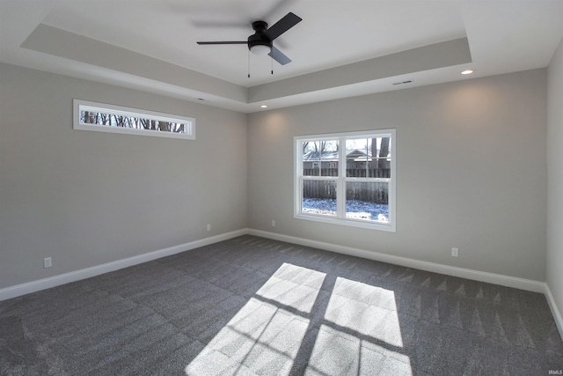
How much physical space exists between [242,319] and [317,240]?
262 centimetres

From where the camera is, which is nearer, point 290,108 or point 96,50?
point 96,50

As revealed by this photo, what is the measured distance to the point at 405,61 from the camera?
3369mm

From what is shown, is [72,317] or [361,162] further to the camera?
[361,162]

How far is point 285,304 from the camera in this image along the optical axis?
2.99m

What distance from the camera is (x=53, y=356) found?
2.15 meters

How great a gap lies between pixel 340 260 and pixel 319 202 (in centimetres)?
119

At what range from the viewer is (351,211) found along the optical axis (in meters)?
4.73

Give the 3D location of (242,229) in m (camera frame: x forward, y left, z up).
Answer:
(6.00, 0.87, -0.92)

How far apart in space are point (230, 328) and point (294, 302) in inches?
31.1

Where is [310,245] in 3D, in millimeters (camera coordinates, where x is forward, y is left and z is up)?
(5129, -541, -1082)

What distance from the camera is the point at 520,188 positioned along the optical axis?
329 cm

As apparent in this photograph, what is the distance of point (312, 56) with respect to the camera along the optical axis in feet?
11.8

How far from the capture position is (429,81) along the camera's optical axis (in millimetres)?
3664

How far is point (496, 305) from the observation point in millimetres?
2910

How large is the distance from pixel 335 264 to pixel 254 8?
347 centimetres

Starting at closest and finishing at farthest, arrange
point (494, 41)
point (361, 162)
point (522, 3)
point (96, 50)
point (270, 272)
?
1. point (522, 3)
2. point (494, 41)
3. point (96, 50)
4. point (270, 272)
5. point (361, 162)

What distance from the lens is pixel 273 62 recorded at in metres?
3.80

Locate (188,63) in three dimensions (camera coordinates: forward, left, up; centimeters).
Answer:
(385, 132, 176)

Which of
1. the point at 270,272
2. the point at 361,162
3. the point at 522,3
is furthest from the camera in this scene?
the point at 361,162

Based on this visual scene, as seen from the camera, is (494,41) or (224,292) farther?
(224,292)

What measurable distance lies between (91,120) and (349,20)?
3.52 meters

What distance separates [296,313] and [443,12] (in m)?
3.24
